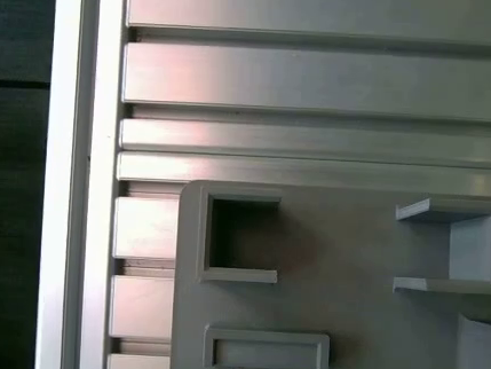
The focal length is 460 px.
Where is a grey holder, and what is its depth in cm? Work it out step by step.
Pixel: (473, 242)
Edges: (449, 291), (452, 199)
Span in pixels = sqrt((452 - 449)^2 + (291 - 199)^2) = 92 px
Real span: about 3.8 cm
Depth = focal length * real span / span in pixels = 460 * 3.8 / 92 = 19.0 cm
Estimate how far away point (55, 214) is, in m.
0.230
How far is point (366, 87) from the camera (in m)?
0.231
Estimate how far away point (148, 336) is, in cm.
23.0
